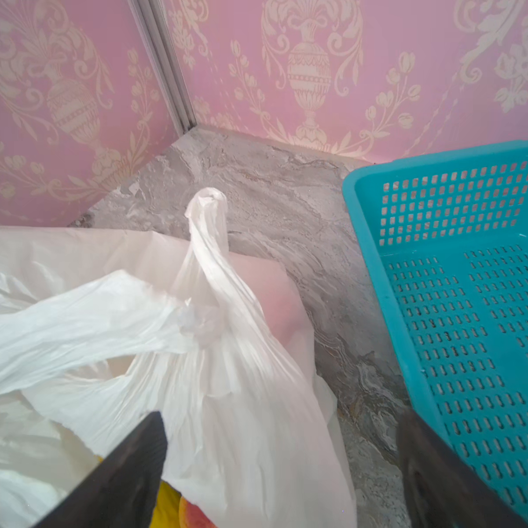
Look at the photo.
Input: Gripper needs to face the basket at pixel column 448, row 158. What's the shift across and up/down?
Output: right: 7.3 in / up: 1.4 in
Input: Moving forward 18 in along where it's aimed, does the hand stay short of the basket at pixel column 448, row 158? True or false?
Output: false
